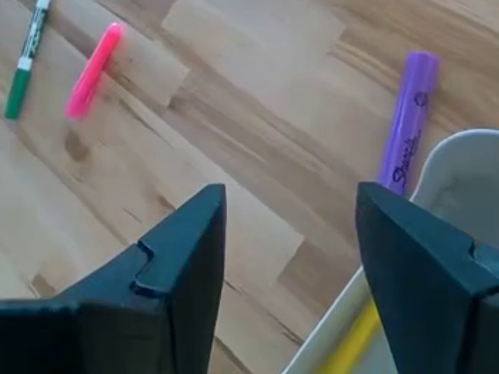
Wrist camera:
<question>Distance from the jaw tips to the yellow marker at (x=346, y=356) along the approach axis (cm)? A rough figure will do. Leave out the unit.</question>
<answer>10</answer>
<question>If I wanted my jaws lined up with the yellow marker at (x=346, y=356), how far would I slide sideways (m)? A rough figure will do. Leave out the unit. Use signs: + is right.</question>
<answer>0.04</answer>
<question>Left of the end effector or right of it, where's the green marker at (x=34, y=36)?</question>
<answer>left</answer>
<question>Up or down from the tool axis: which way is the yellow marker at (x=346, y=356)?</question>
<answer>down</answer>
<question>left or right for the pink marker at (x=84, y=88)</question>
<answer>left</answer>
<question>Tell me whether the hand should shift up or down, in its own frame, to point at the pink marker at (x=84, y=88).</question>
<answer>down</answer>
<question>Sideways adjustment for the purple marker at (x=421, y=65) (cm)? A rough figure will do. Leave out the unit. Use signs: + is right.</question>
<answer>9</answer>
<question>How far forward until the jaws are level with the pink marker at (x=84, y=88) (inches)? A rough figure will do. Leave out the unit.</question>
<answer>11</answer>
